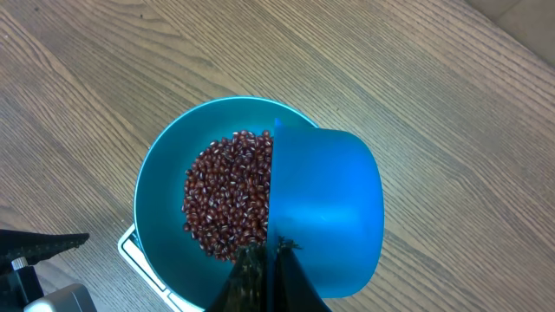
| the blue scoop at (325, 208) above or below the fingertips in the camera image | above |
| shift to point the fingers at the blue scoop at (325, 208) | right: 17 mm, then up: 16 mm |
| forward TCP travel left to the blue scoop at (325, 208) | 6 mm |
